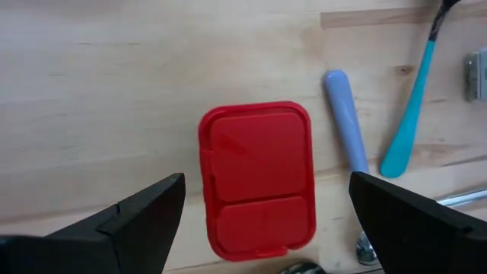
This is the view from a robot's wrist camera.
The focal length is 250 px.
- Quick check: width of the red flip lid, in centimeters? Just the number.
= 4.7
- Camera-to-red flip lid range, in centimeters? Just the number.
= 10.1
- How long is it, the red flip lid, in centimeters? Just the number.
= 6.6
